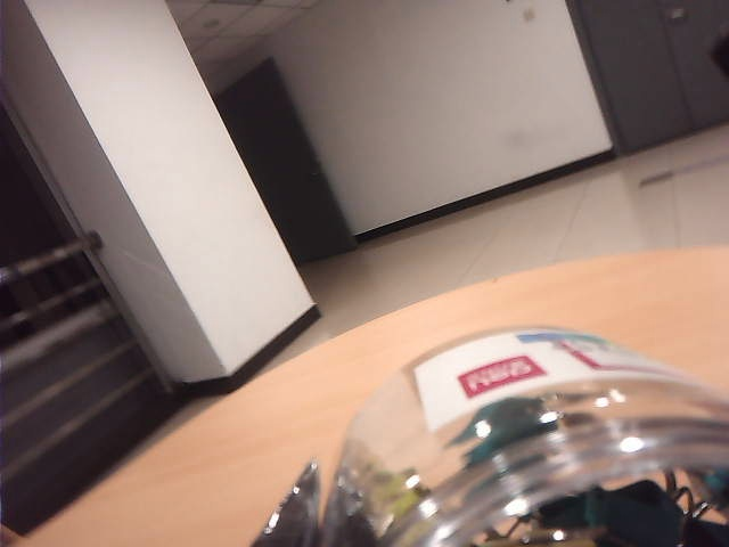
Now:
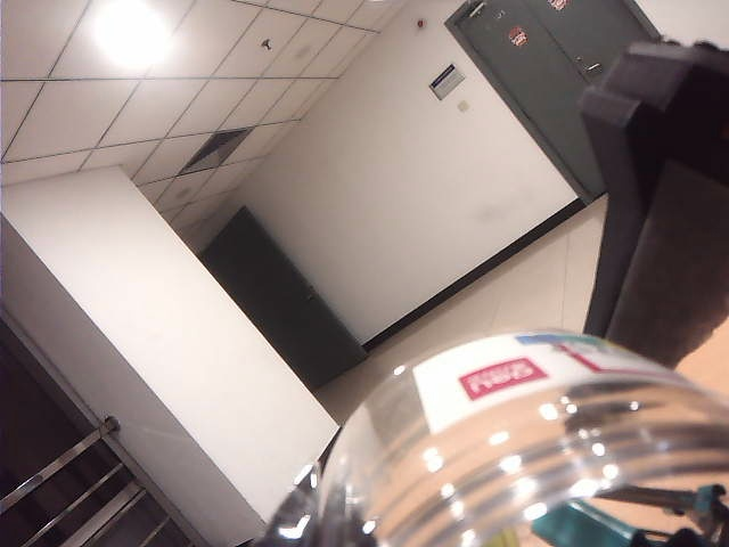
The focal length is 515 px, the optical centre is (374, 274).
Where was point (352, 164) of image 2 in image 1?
[395, 45]
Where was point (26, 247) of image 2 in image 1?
[40, 37]
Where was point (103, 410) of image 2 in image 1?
[89, 225]
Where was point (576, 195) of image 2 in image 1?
[611, 145]
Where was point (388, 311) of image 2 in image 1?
[389, 210]
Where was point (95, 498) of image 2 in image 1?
[67, 304]
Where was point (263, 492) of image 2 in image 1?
[229, 341]
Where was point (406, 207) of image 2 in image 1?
[436, 109]
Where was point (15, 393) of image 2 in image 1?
[5, 184]
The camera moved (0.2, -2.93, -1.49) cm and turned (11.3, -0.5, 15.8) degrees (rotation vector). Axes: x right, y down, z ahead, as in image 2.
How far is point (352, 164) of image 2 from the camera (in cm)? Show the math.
Match in image 1: (395, 45)
Lens distortion: small
Corrected for the turn = (395, 45) rotated by (-11.3, 0.5, -15.8) degrees = (352, 159)
Disparity in y = 159 - 164 = -5 px, too small to triangulate
Depth by eye ≈ 503.8 cm
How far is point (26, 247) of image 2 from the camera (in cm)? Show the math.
Match in image 1: (40, 37)
Lens distortion: small
Corrected for the turn = (40, 37) rotated by (-11.3, 0.5, -15.8) degrees = (27, 242)
Disparity in y = 242 - 247 = -5 px, too small to triangulate
Depth by eye ≈ 286.1 cm
